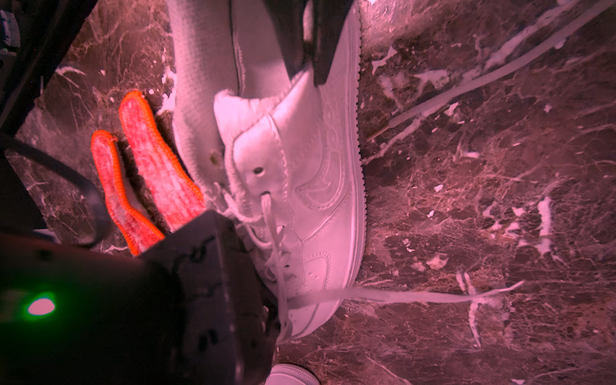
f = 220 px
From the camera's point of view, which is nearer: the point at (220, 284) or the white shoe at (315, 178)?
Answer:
the point at (220, 284)
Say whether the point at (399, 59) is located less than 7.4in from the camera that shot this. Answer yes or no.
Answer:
yes
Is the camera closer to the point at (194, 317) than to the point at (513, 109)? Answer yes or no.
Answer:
yes
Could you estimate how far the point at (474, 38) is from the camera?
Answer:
5.1in
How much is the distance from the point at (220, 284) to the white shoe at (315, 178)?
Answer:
2.5in
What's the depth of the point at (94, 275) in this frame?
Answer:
2.6in
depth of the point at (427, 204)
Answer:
6.6in
